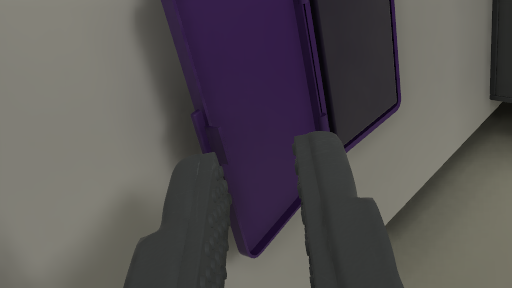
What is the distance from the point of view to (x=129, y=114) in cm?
13.6

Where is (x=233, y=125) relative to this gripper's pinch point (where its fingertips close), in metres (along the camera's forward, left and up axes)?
(0.012, 0.008, 0.002)

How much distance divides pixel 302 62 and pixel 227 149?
0.183ft

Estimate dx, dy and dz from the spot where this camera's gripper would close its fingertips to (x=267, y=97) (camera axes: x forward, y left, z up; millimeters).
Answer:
(24, -3, 12)

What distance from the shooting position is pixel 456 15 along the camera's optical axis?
264mm

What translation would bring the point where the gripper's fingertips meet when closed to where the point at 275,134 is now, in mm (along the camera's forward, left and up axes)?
(31, -6, 0)

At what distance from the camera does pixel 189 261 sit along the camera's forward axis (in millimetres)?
83

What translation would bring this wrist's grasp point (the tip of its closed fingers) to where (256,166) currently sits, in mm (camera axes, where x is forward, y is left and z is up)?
(25, 1, -11)

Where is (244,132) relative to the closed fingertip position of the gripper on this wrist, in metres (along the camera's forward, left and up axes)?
(0.017, 0.005, 0.000)

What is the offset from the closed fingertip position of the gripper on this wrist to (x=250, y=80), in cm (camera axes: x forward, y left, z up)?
(1.6, 0.3, 1.7)

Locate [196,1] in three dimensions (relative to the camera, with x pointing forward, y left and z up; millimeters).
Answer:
(127, 16, 38)

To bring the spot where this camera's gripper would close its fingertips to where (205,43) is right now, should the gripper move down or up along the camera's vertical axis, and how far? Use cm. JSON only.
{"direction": "up", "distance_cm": 2.5}

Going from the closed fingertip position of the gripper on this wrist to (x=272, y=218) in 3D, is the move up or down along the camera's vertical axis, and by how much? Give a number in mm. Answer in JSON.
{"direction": "down", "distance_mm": 30}

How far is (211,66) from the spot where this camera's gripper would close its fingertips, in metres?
0.023

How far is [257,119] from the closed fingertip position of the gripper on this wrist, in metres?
0.022

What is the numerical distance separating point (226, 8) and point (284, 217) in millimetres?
79

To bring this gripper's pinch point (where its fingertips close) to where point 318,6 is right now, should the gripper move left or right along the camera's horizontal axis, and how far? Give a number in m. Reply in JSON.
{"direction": "right", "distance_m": 0.021}

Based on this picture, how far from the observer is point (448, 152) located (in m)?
0.298

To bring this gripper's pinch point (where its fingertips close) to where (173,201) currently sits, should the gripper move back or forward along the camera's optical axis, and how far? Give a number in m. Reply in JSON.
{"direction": "back", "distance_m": 0.035}
